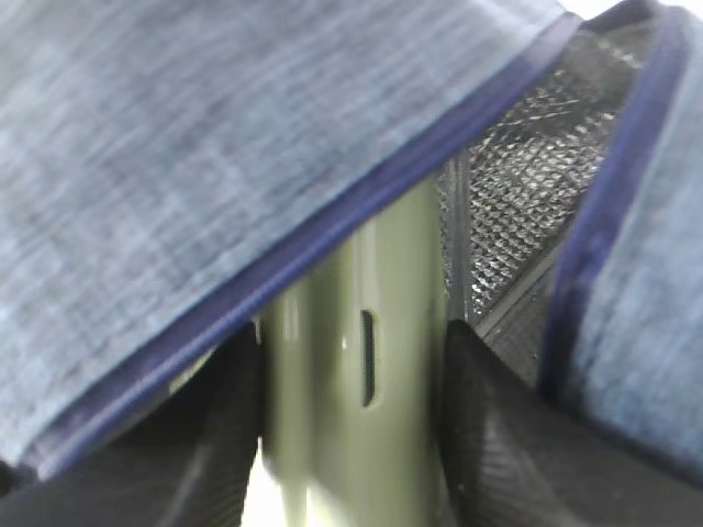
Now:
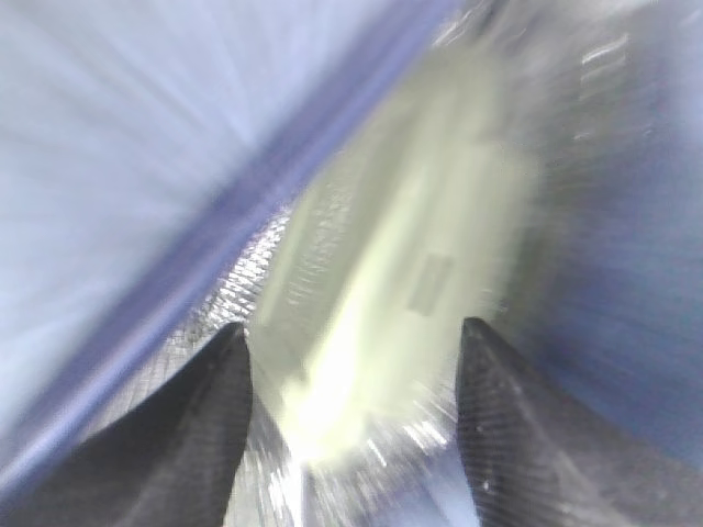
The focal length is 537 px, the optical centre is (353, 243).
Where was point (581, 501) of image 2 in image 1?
on the gripper
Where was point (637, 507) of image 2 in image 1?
on the gripper
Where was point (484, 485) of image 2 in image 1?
on the gripper
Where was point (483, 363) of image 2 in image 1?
on the gripper
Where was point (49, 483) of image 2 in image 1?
on the gripper
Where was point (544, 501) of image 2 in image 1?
on the gripper
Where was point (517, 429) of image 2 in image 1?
on the gripper
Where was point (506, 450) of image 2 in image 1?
on the gripper
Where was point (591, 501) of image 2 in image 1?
on the gripper
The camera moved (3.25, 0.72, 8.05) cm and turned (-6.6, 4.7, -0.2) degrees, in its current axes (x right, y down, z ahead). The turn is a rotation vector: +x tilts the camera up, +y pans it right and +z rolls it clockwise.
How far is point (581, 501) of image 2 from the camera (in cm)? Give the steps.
Match in image 1: it moves with the camera, so can't triangulate
Depth ≈ 6.0 cm
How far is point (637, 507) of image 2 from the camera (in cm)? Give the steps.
Match in image 1: it moves with the camera, so can't triangulate
Depth ≈ 5.8 cm
